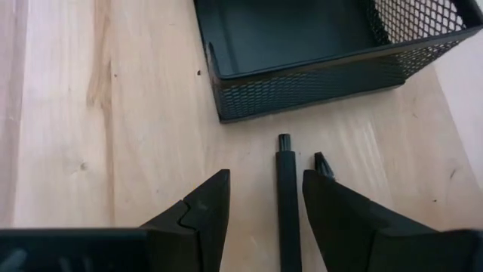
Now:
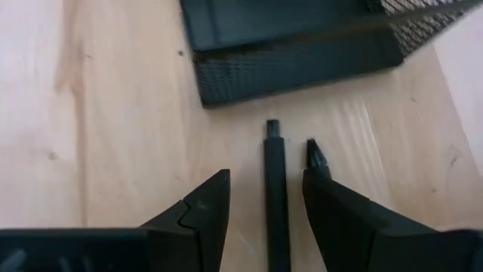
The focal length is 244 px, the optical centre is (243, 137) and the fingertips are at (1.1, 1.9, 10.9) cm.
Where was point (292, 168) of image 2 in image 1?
[301, 179]
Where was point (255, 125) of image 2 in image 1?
[268, 138]
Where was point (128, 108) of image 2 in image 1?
[152, 123]
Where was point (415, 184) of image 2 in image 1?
[417, 196]
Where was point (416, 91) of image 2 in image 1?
[418, 108]
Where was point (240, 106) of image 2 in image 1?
[254, 122]
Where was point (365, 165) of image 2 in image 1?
[370, 178]
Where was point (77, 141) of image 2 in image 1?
[105, 153]
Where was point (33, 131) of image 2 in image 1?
[67, 144]
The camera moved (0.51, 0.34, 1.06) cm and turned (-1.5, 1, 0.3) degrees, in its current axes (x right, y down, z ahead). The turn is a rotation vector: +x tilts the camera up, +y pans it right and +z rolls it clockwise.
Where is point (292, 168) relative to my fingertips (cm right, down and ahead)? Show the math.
Same point in image 1: (301, 179)
Lens distortion: small
Corrected for the turn = (301, 179) rotated by (1.5, -1, -0.3) degrees = (296, 172)
Disparity in x = 296 - 292 = 4 px, too small to triangulate
Depth ≈ 11.6 cm
Right of the camera = (x - centre x) × depth / focal length = (292 - 243) × 11.6 / 244 = 2.3 cm
Down from the camera = (y - centre y) × depth / focal length = (168 - 137) × 11.6 / 244 = 1.5 cm
From the fingertips = (right, down, depth) - fingertips = (2.3, 1.5, 11.6) - (1.1, 1.9, 10.9) = (1.2, -0.4, 0.7) cm
Between the fingers? maybe
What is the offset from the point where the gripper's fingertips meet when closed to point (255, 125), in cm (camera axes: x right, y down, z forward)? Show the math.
Same point in image 1: (268, 138)
Lens distortion: small
Corrected for the turn = (268, 138) rotated by (1.5, -1, -0.3) degrees = (264, 131)
Disparity in x = 264 - 255 = 9 px, too small to triangulate
Depth ≈ 11.9 cm
Right of the camera = (x - centre x) × depth / focal length = (255 - 243) × 11.9 / 244 = 0.6 cm
Down from the camera = (y - centre y) × depth / focal length = (125 - 137) × 11.9 / 244 = -0.6 cm
From the fingertips = (right, down, depth) - fingertips = (0.6, -0.6, 11.9) - (1.1, 1.9, 10.9) = (-0.5, -2.5, 1.0) cm
Between the fingers? no
